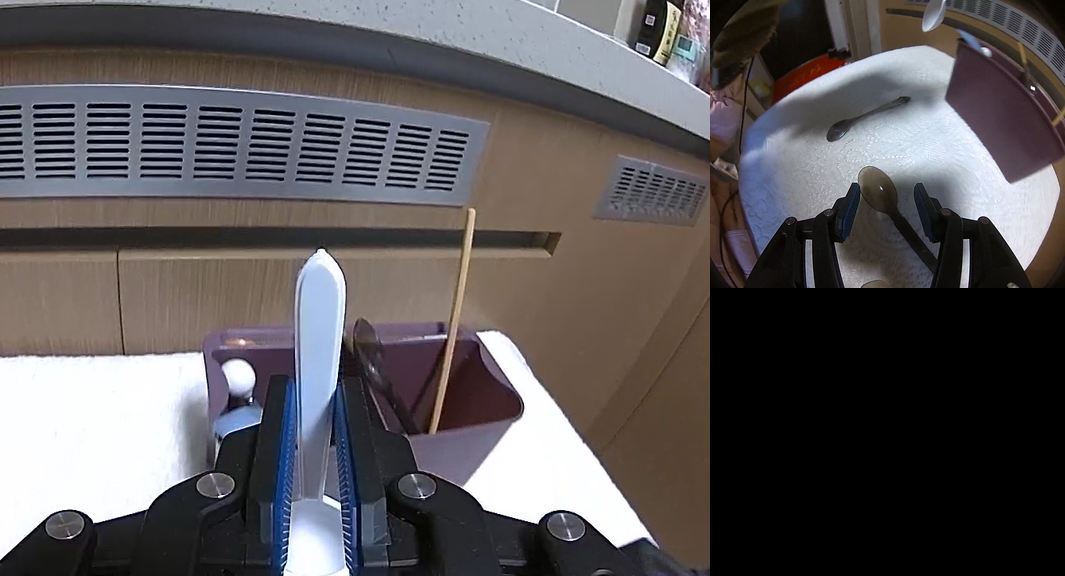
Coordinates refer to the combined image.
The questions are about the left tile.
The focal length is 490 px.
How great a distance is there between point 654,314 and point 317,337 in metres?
0.817

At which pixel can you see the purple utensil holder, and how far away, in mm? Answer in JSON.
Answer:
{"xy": [477, 399], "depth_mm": 328}

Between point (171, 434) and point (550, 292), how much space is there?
1.460 feet

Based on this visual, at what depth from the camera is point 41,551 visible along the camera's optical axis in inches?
2.32

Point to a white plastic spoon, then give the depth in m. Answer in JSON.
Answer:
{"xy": [319, 359], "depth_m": 0.119}

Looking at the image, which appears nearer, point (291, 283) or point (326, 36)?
point (326, 36)

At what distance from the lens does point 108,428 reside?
31.4cm

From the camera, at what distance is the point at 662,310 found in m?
0.741

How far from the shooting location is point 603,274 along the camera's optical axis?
1.915 feet

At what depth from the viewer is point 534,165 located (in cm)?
43.0

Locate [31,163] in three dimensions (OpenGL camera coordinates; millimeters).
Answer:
(-213, 81, -265)

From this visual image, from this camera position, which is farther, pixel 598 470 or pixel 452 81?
pixel 598 470

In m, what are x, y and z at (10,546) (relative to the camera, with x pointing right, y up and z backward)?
(-0.206, -0.165, -0.214)

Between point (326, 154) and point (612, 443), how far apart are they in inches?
34.27

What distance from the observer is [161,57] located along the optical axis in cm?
26.3

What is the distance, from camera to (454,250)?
469mm

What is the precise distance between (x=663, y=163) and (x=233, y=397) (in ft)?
1.832

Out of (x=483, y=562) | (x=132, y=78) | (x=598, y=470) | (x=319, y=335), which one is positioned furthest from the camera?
(x=598, y=470)

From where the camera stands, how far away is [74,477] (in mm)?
273
